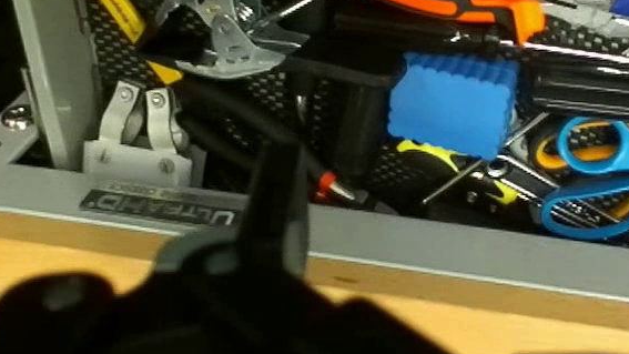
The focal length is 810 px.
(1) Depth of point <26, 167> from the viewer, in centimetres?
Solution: 54.2 centimetres
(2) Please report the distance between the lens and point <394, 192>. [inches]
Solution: 20.4 inches
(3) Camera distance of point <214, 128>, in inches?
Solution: 20.7 inches
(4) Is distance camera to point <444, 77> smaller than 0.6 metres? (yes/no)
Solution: yes
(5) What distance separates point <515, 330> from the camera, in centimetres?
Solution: 44.4 centimetres
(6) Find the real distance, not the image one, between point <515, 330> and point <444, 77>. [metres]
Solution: 0.145 metres
